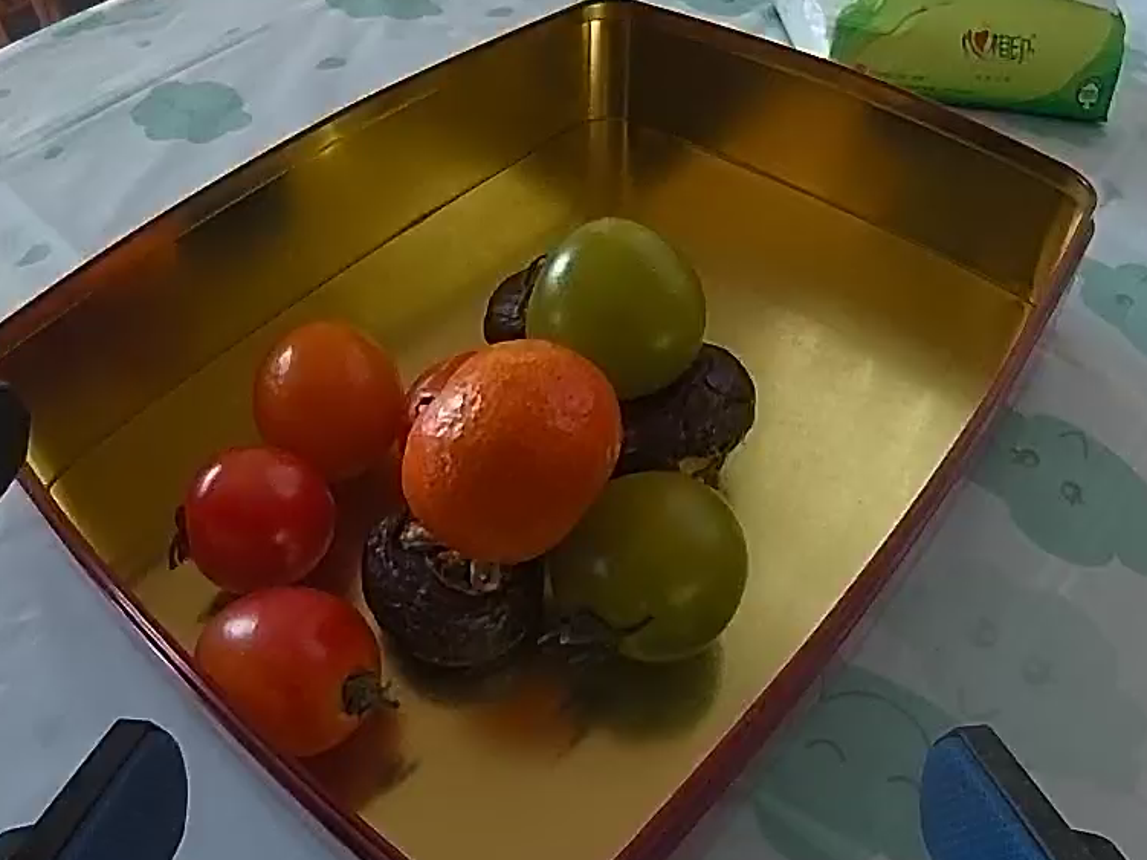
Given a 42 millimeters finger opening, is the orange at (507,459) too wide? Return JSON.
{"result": false}

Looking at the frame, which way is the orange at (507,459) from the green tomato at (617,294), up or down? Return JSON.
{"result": "down"}

